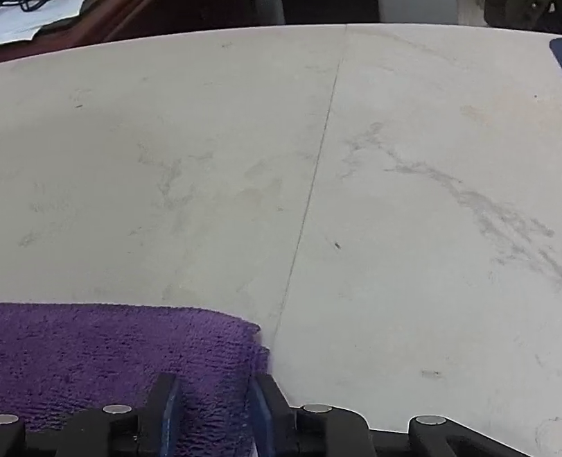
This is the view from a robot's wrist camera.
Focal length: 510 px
Q: Estimate how far the spot at pixel (420, 231) lies from the spot at pixel (273, 415) in the physical scene.
A: about 13.3 cm
Q: Compute the depth of the spot at pixel (181, 72) in camera coordinates.
A: about 35.6 cm
Q: Depth of the spot at pixel (356, 240) minus depth of the spot at pixel (282, 436)?
A: about 12.1 cm
Q: please estimate depth for the spot at pixel (206, 345)
A: about 16.0 cm
Q: So which is further, the spot at pixel (420, 231) or the spot at pixel (273, 415)?
A: the spot at pixel (420, 231)
Q: From the camera, how far is the spot at pixel (19, 373)?
A: about 16.0 cm
Q: Give me the direct distance from the spot at pixel (181, 72) to the spot at pixel (282, 436).
A: about 31.1 cm
